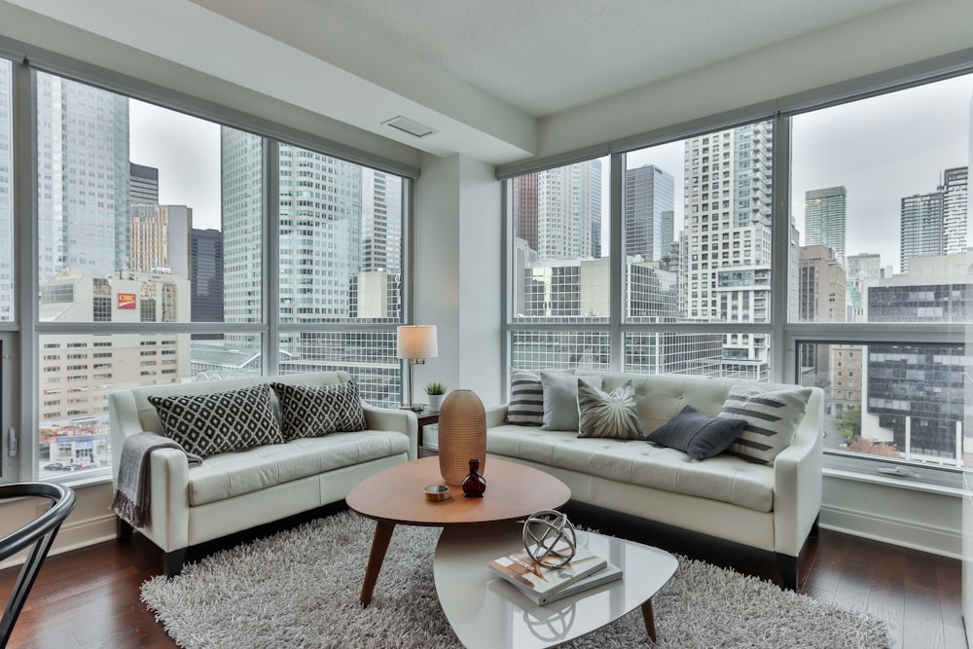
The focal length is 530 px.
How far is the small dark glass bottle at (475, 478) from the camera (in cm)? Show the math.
Endpoints: (473, 458), (473, 497)
True size: about 16.8 cm
Size in pixels = 497 - 458 = 39 px
Distance from the camera = focal length * true size / size in pixels = 530 * 16.8 / 39 = 228.3 cm
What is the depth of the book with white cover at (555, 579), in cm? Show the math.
Endpoints: (490, 568), (607, 563)
True size: about 38.3 cm
Size in pixels = sqrt((607 - 490)^2 + (568 - 563)^2) = 117 px
Distance from the camera = focal length * true size / size in pixels = 530 * 38.3 / 117 = 173.5 cm
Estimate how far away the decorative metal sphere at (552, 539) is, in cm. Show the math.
Endpoints: (549, 509), (549, 569)
True size: about 20.4 cm
Size in pixels = 569 - 509 = 60 px
Distance from the camera = focal length * true size / size in pixels = 530 * 20.4 / 60 = 180.2 cm
